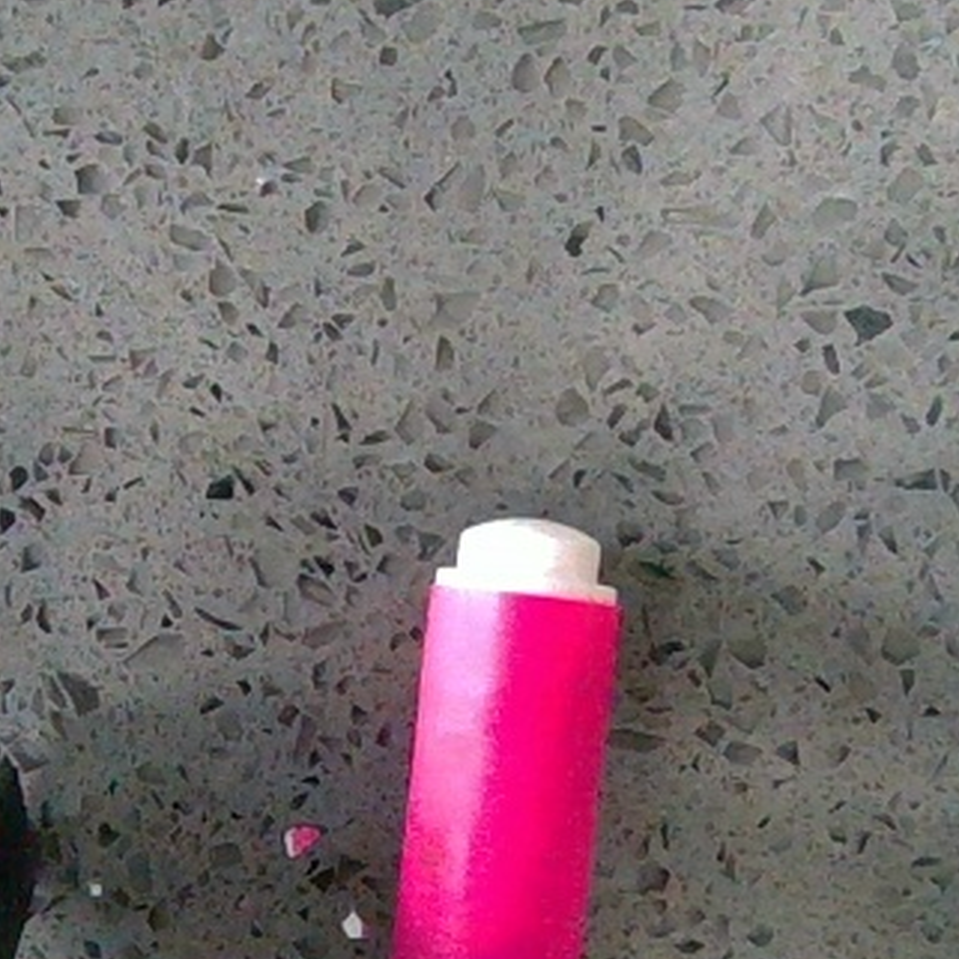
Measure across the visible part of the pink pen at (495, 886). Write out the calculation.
Physical span ≈ 1.5 cm
Endpoints: (397, 876), (587, 896)
Span in the image = √((587 − 397)² + (896 − 876)²) = 191 px
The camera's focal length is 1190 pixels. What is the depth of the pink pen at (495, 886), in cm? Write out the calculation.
Distance = focal length × physical span ÷ span in the image = 1190 × 1.5 ÷ 191 = 9.3 cm
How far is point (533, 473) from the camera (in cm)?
10.4
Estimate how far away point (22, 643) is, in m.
0.105
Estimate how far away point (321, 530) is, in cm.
10.5
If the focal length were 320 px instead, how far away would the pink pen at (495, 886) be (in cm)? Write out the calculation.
Distance = focal length × physical span ÷ span in the image = 320 × 1.5 ÷ 191 = 2.5 cm
